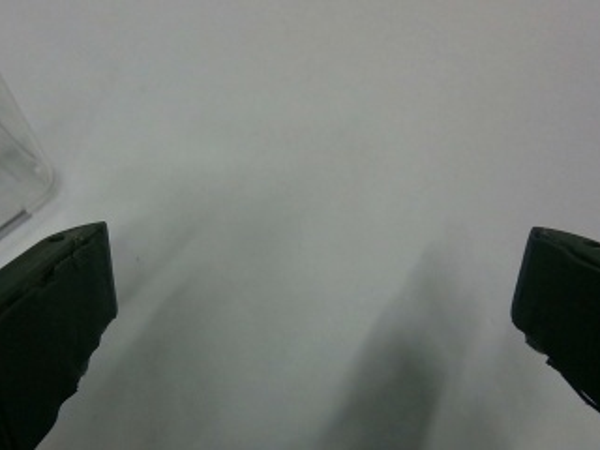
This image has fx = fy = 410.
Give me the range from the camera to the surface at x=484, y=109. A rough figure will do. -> 17 cm
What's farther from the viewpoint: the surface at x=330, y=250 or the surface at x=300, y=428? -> the surface at x=330, y=250
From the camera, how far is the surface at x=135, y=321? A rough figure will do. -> 11 cm
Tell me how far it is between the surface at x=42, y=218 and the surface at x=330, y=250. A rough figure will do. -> 9 cm
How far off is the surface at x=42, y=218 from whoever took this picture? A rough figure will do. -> 11 cm
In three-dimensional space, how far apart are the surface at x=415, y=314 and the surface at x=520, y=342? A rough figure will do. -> 3 cm
